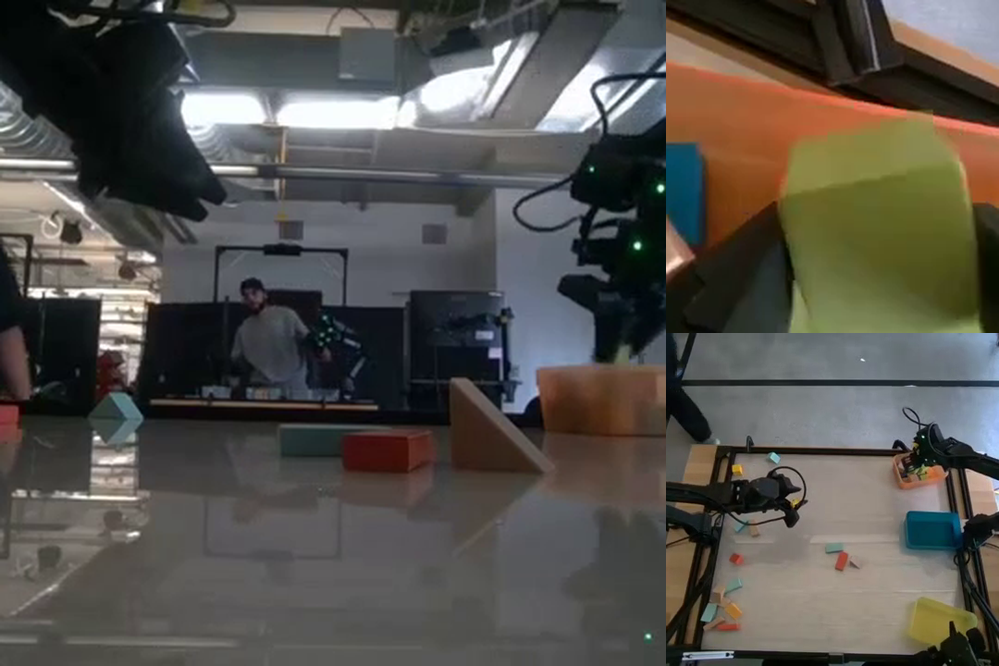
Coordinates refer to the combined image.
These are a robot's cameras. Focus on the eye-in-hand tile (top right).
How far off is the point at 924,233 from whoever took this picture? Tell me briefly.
Around 91 mm.
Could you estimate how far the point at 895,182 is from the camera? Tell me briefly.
Its depth is about 88 mm.
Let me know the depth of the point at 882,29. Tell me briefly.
185 mm or so.
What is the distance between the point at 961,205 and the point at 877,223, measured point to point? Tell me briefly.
14 mm
